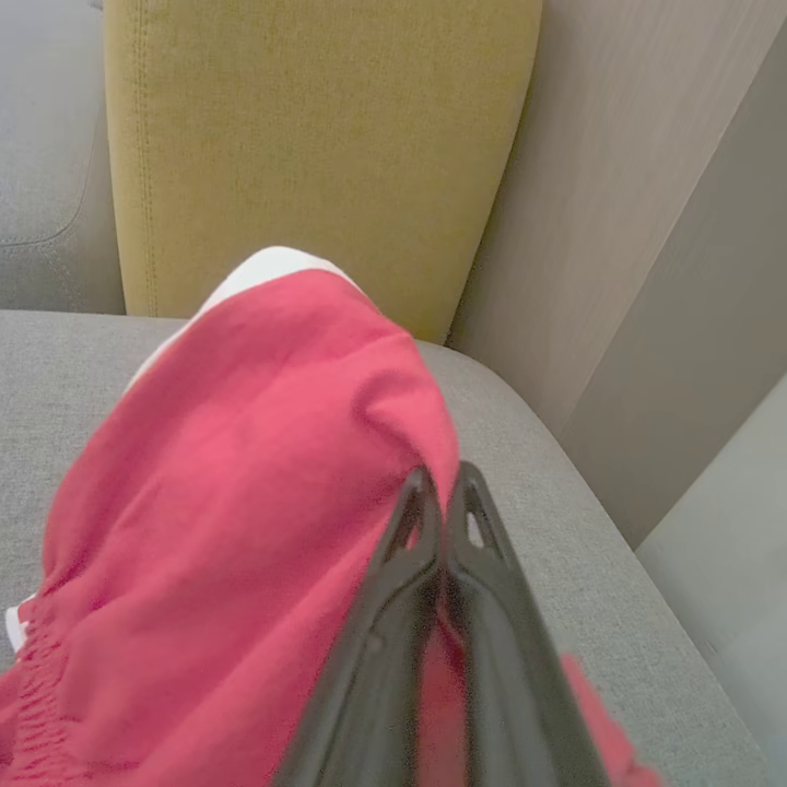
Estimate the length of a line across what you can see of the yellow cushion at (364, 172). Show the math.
Actual span: about 30.5 cm
Opposite edges: (112, 172), (504, 172)
Apparent span = 504 - 112 = 392 px
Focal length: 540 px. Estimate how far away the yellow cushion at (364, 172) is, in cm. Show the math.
Distance = focal length * actual span / apparent span = 540 * 30.5 / 392 = 42.0 cm
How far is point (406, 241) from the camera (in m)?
0.461
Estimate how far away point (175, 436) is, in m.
0.128
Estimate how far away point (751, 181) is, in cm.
32.9
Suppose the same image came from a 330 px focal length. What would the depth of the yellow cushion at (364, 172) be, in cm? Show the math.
Distance = focal length * actual span / apparent span = 330 * 30.5 / 392 = 25.7 cm
